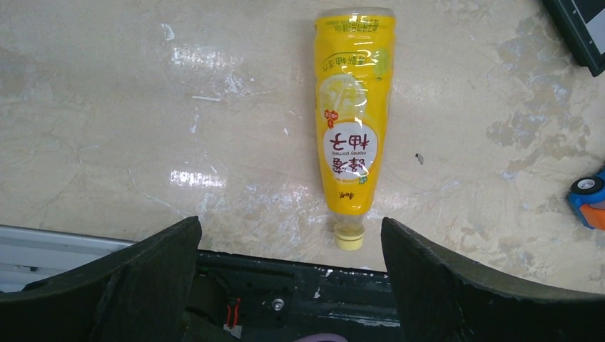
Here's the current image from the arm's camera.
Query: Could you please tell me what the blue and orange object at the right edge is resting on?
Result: The scuffed, light-coloured surface
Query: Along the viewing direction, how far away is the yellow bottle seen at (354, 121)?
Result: Around 24.7 cm
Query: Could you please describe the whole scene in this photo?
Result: A yellow bottle with a round white label and a pale yellow cap lies on a worn, scuffed, light-coloured surface. Two dark gripper fingers reach in from the bottom, where there is a dark strip with some mechanical parts. Part of a blue and orange object shows at the right edge, and part of a dark object shows in the top right corner.
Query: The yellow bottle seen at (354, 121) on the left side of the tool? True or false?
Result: False
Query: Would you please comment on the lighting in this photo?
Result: The scene is lit well enough to see clearly, with some bright reflections on the left side of the surface.
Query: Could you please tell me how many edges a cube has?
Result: Twelve edges
